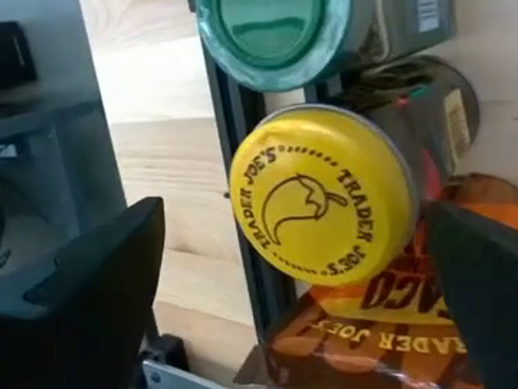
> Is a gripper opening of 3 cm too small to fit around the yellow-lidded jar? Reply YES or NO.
YES
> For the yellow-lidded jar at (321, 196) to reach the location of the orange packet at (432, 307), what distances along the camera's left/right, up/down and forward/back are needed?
3.6 cm right / 3.5 cm down / 2.3 cm forward
